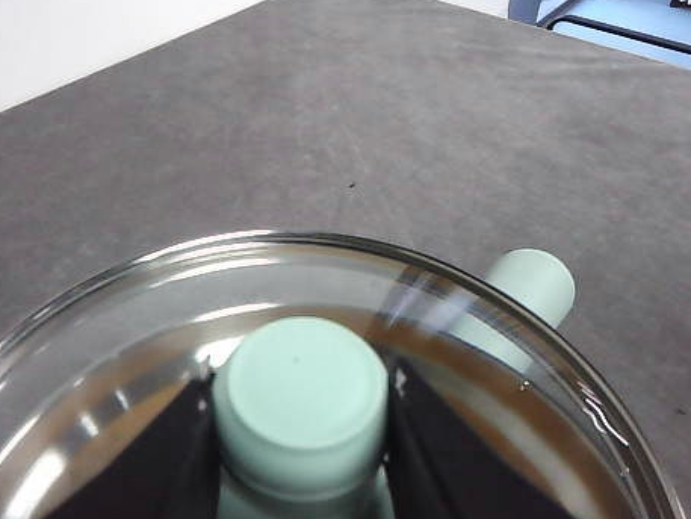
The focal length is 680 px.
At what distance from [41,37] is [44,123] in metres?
0.08

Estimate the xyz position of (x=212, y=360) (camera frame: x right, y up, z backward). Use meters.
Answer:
(-0.034, -0.026, -0.176)

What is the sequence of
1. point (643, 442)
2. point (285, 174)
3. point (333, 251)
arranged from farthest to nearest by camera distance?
point (285, 174) → point (333, 251) → point (643, 442)

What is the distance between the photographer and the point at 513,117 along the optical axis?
60.1cm

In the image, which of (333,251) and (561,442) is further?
(333,251)

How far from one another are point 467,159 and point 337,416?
0.46m

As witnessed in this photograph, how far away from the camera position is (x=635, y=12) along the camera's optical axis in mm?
2956

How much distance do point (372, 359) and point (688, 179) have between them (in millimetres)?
501

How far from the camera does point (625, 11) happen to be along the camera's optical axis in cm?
295.2

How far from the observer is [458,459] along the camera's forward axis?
0.09 meters

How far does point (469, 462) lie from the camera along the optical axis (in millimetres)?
88

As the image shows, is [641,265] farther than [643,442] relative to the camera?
Yes

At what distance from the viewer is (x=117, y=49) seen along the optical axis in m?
0.63

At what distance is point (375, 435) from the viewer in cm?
10.9

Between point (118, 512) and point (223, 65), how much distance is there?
0.61m

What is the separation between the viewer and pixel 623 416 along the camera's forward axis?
16.6 cm

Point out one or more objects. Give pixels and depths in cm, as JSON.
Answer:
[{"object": "lid", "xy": [111, 371], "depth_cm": 16.7}]

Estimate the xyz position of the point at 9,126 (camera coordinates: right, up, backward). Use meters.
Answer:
(-0.275, 0.109, -0.544)
